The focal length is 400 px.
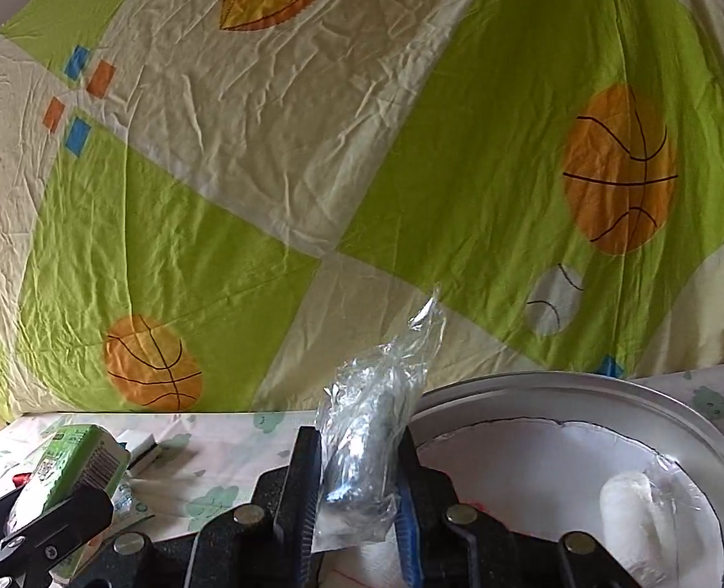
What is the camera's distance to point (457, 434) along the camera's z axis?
1.010 ft

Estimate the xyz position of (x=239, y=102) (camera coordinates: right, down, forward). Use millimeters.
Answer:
(-110, -179, 321)

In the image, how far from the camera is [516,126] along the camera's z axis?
319 mm

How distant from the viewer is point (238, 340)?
40.6 centimetres

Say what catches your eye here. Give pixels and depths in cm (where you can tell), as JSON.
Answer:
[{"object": "white roll", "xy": [640, 518], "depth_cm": 15.4}, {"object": "crinkled clear plastic bag", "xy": [377, 415]}]

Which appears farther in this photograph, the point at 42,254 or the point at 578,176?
the point at 42,254

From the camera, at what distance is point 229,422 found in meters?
0.428

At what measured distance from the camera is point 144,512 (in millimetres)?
269

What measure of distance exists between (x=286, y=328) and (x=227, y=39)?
302mm

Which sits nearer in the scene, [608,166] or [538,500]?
[538,500]

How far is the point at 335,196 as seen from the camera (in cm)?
33.9

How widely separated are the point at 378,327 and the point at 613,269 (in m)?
0.246

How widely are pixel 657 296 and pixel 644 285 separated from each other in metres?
0.022

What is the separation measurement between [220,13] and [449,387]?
406 millimetres

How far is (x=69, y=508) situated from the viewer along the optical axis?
9.7 cm

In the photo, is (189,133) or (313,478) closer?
(313,478)

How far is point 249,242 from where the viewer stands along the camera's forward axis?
0.362 metres

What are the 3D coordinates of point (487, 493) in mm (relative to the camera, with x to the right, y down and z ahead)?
(92, 142, 249)
